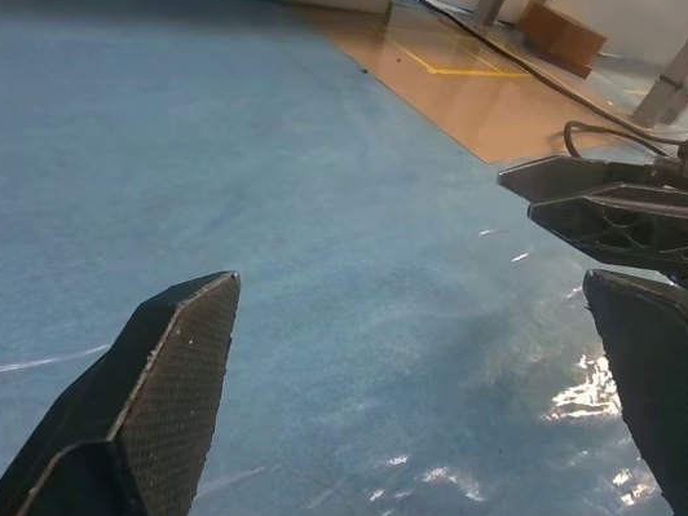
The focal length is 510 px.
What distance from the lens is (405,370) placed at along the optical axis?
0.20 metres

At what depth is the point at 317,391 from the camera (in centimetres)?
18.0

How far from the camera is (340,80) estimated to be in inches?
16.91

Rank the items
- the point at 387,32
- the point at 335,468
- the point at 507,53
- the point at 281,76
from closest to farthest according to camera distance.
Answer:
the point at 335,468
the point at 281,76
the point at 387,32
the point at 507,53

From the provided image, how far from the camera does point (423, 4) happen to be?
82.9 cm

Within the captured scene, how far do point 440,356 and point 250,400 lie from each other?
0.09 metres

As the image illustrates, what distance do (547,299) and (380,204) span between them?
4.17 inches

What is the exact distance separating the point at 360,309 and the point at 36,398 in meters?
0.12

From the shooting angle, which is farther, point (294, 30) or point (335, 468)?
point (294, 30)

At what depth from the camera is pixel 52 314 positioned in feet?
0.56

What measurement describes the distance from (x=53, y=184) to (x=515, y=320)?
22.3 centimetres

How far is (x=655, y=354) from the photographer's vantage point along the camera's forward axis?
3.12 inches

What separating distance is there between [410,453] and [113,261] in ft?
0.43

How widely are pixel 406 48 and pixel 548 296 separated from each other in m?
0.41

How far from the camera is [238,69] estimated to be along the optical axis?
1.251 ft

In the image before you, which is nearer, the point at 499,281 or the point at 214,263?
the point at 214,263

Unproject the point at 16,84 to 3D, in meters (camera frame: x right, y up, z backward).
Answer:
(-0.176, 0.093, -0.269)

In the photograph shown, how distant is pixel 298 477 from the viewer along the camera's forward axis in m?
0.15

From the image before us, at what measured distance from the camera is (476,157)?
0.40 meters

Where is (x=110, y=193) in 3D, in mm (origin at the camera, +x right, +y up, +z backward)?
(-104, 29, -227)

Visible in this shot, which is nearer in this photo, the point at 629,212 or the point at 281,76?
the point at 629,212

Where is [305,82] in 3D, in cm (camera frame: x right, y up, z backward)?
(-3.0, 14.1, -40.1)

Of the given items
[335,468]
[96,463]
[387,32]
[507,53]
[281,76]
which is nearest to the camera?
[96,463]
